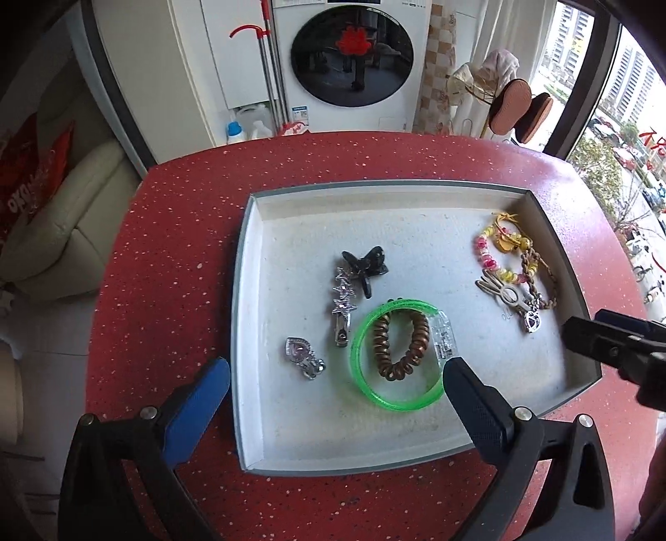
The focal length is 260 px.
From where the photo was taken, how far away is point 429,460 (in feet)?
0.373

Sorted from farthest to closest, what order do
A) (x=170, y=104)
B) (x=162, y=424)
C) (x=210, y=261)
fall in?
(x=170, y=104), (x=210, y=261), (x=162, y=424)

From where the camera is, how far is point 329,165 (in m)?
0.267

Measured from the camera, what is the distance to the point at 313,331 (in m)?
0.181

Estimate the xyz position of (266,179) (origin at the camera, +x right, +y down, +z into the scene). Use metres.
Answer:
(-0.077, -0.116, 0.261)

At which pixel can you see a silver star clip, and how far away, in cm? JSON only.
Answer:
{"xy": [343, 306], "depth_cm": 18.5}

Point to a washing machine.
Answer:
(352, 58)

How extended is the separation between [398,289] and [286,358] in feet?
0.322

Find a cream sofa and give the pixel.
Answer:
[62,232]

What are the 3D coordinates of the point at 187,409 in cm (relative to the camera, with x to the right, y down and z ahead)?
(-5.1, 4.2, 6.9)

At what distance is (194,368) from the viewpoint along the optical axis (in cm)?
17.2

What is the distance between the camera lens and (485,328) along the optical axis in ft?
0.577

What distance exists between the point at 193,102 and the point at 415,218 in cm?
82.1

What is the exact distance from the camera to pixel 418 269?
0.656 feet

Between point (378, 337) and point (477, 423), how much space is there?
0.100 metres

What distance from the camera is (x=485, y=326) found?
0.579ft

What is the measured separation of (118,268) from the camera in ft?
0.715

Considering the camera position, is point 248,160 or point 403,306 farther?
point 248,160

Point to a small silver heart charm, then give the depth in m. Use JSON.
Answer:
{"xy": [532, 321], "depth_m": 0.170}

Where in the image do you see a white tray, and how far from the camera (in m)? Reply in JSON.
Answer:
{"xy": [374, 186], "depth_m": 0.206}

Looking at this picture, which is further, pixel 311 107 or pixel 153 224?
pixel 311 107

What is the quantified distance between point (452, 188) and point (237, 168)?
24.3cm

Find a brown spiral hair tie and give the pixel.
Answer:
(381,349)
